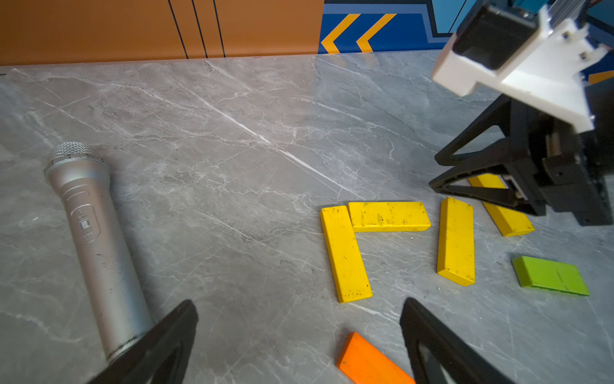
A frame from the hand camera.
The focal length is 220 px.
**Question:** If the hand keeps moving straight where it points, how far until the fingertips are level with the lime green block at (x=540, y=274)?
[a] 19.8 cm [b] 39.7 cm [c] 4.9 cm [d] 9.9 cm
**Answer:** [d]

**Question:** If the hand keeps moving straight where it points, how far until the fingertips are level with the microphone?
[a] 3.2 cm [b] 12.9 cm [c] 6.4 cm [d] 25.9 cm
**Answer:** [b]

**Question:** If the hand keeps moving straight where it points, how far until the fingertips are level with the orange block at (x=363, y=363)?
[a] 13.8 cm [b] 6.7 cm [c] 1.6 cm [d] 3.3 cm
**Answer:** [d]

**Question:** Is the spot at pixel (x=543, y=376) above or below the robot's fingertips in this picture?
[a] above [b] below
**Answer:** [b]

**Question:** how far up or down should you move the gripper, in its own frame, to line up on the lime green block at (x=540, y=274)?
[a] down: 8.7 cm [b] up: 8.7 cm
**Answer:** [a]

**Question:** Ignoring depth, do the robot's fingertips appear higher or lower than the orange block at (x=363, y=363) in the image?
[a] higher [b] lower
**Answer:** [a]

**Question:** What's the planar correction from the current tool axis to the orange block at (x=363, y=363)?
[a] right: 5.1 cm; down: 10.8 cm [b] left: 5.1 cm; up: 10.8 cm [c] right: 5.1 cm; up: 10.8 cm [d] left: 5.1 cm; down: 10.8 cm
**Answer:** [a]

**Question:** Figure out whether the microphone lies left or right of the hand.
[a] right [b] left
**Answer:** [b]

